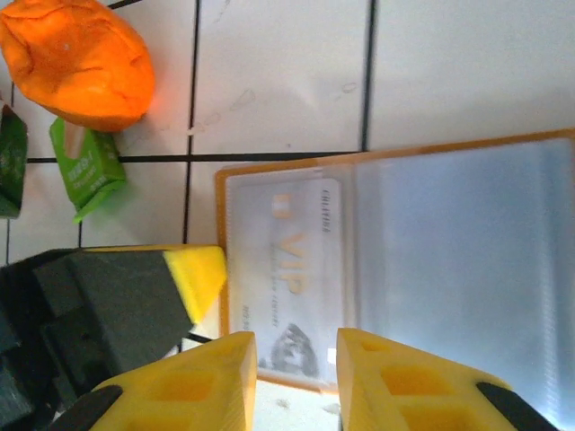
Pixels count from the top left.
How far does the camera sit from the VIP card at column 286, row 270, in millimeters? 160 mm.
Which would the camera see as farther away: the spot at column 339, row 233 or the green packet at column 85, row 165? The green packet at column 85, row 165.
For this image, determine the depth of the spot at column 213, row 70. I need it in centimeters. 19.0 cm.
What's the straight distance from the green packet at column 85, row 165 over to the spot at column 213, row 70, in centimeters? 10.1 cm.
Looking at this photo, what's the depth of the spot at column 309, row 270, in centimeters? 15.4 cm.
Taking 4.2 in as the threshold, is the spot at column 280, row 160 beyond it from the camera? Yes.
